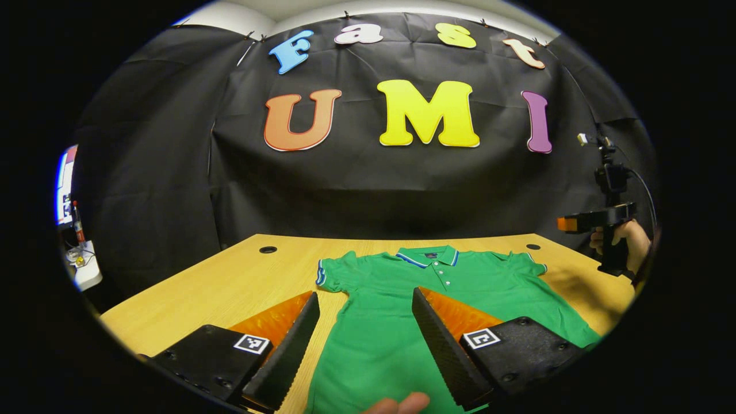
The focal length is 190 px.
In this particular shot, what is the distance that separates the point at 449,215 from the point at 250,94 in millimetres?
1018

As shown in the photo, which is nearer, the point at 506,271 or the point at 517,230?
the point at 506,271

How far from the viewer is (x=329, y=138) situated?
1.894 feet

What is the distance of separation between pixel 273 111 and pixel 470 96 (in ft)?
2.473

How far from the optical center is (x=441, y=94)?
49.1 centimetres

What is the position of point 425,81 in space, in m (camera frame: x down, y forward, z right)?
(-0.522, 0.487, 0.212)

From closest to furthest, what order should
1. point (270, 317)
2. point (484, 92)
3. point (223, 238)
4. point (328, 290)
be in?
point (270, 317) → point (328, 290) → point (484, 92) → point (223, 238)

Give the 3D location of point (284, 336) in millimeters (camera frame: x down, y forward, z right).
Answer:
(79, 70, -45)

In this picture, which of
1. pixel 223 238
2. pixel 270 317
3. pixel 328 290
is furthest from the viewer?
pixel 223 238

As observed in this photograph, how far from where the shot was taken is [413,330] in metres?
0.197

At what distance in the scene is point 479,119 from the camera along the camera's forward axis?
1.612 ft

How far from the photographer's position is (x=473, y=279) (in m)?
0.320

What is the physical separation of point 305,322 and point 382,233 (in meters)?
0.548

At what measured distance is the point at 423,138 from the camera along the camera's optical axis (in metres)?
0.544

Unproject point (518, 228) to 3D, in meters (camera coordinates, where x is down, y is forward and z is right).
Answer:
(0.086, 0.532, 0.589)

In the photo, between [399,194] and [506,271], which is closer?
[506,271]

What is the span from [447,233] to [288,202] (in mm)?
595

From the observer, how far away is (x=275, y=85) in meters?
0.547

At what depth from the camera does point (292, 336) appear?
0.236 feet

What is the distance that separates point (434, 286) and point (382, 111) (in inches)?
23.59

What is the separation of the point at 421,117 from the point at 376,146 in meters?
0.195

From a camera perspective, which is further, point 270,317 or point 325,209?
point 325,209

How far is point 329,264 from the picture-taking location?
1.267ft
